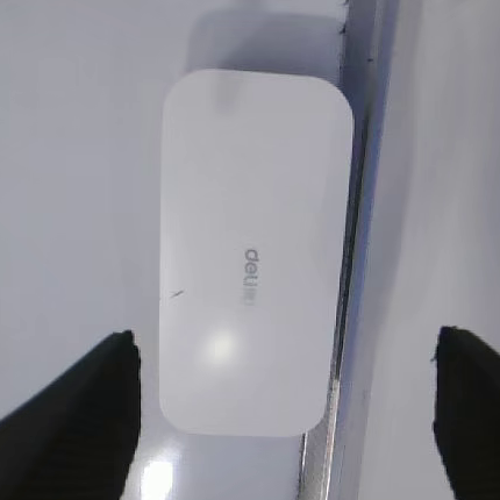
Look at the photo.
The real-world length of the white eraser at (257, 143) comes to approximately 13.6cm.
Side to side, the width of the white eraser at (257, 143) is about 6.5cm.
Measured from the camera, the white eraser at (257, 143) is 19.8cm away.
